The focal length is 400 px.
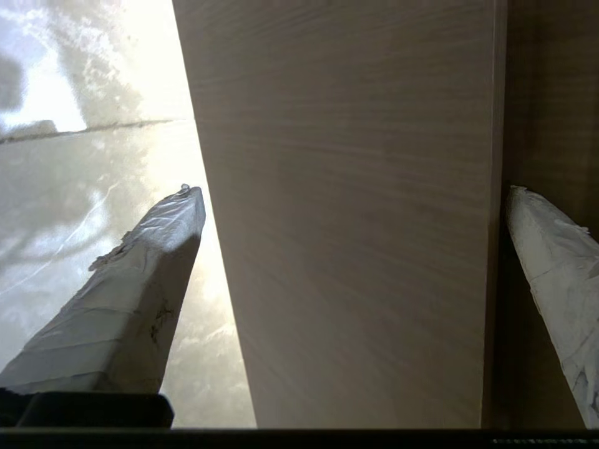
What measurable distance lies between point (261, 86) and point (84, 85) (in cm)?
38.4

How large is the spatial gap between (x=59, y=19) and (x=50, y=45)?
0.03m

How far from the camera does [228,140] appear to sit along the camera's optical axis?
0.26m

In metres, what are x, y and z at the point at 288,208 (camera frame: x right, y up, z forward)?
(-0.006, 0.008, 0.213)

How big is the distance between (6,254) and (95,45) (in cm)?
26.4

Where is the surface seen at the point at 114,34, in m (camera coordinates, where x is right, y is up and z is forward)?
(-0.223, 0.229, 0.498)

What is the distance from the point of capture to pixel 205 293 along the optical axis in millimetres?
616

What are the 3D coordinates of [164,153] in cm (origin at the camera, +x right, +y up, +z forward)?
(-18.1, 9.6, 55.2)

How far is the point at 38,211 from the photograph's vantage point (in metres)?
0.49

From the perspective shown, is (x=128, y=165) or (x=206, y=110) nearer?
(x=206, y=110)

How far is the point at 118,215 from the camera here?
53.6 cm

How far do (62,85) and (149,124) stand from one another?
101mm

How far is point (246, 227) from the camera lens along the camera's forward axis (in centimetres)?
27.1

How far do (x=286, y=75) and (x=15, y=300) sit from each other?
0.48 meters

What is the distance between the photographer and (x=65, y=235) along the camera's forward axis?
1.671 feet

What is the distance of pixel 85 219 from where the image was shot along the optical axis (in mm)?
518

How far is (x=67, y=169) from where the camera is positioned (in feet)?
1.63

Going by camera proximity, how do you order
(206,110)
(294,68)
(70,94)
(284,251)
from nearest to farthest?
1. (294,68)
2. (284,251)
3. (206,110)
4. (70,94)

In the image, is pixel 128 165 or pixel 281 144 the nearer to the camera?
pixel 281 144

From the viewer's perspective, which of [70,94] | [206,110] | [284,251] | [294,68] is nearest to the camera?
[294,68]

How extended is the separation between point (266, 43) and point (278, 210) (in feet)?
0.28

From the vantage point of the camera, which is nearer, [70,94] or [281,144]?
[281,144]

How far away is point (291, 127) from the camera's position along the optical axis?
0.620 feet
